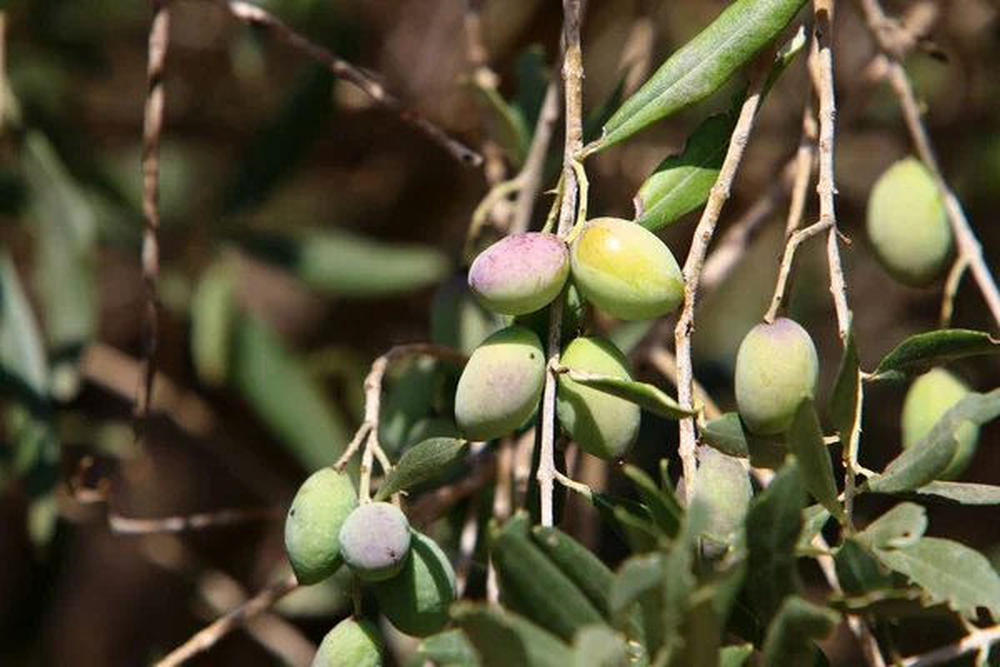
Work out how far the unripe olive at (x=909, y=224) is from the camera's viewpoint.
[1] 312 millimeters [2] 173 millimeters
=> 1
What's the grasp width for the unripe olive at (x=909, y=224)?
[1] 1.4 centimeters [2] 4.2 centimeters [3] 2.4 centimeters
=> 1
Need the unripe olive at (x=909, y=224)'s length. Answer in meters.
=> 0.022 meters.
